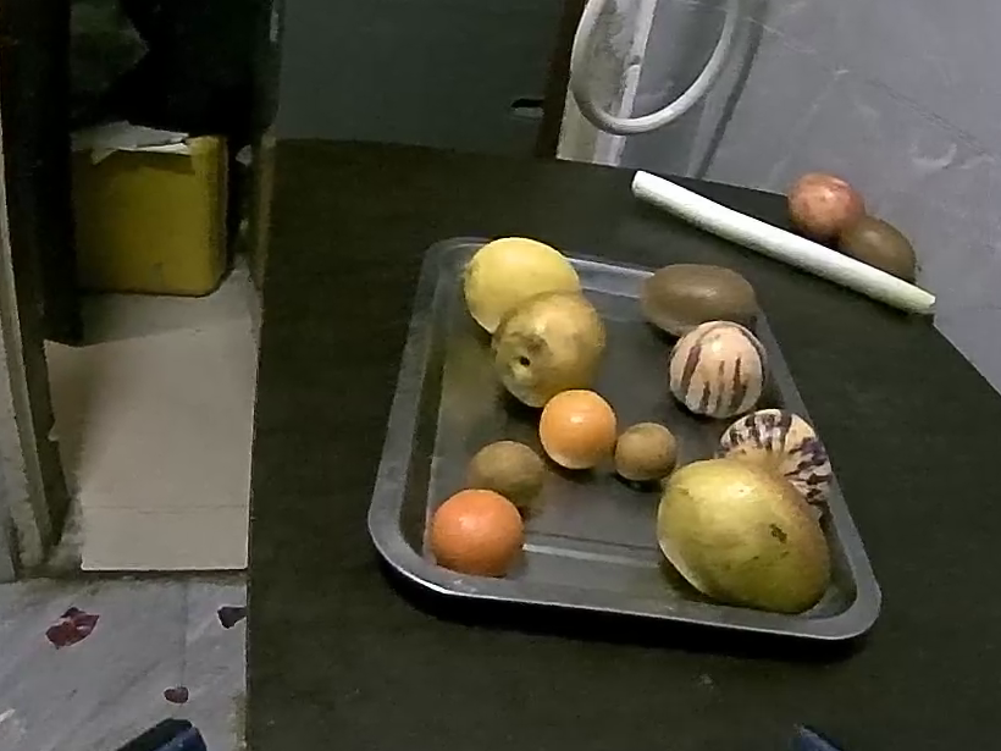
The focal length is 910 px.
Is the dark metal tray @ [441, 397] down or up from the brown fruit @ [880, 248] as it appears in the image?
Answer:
Down
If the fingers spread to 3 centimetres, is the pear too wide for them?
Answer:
Yes
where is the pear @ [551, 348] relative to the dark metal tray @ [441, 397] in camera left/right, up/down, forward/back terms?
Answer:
5.1 centimetres right, then 1.8 centimetres up, then 3.6 centimetres back
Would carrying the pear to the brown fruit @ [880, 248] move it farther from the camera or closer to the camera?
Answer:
Farther
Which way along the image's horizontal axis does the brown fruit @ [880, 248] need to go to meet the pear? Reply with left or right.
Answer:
Left
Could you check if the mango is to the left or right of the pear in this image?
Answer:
Right
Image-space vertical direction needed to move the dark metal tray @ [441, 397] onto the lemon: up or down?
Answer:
Up
